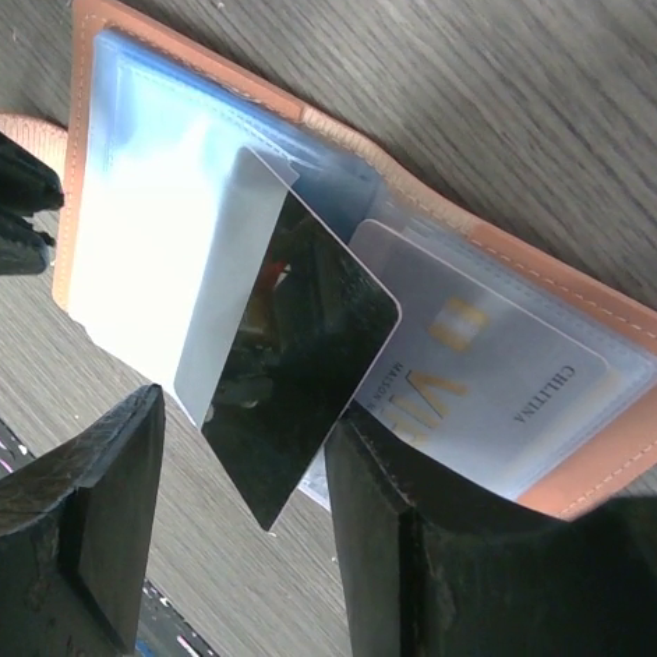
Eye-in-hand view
- how far r the fingers from the salmon-brown card holder @ [632, 434]
Answer in inches. A rough figure will do.
= 3
- Robot, is the pale grey strip @ [230, 283] under 0.6 inches from your finger tips? Answer yes or no.
= no
